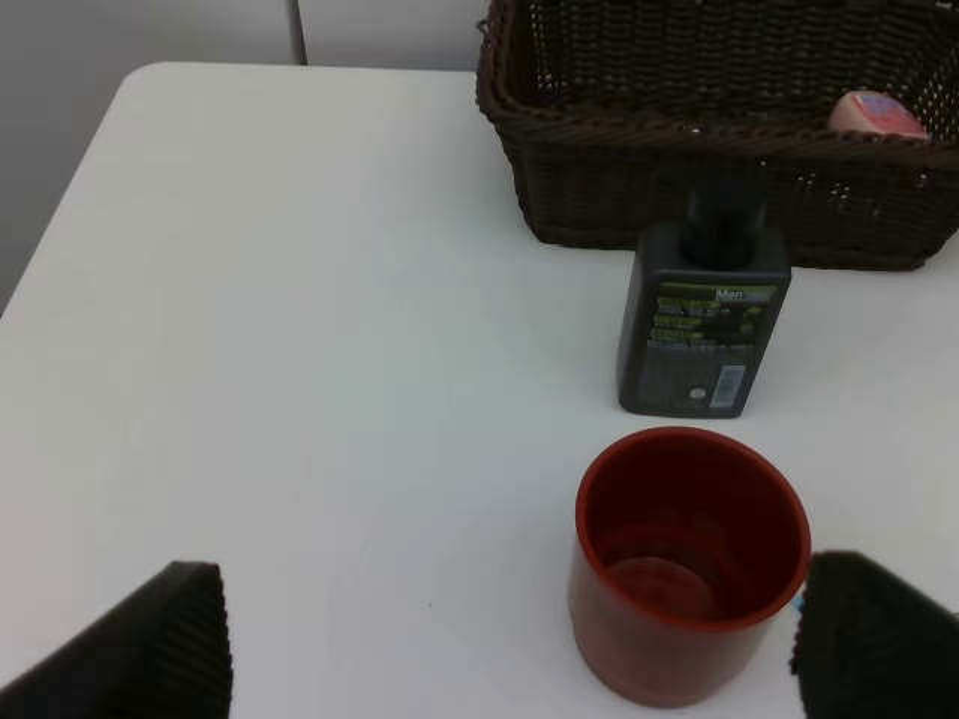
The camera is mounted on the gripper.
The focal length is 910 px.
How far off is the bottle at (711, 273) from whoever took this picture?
The depth is 39.8 cm.
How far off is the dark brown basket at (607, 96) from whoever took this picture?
The depth is 63.6 cm.
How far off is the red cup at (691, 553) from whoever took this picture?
The depth is 40.5 cm.
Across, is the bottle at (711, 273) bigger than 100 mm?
nope
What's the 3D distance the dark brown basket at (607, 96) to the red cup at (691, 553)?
Approximately 35.3 cm.
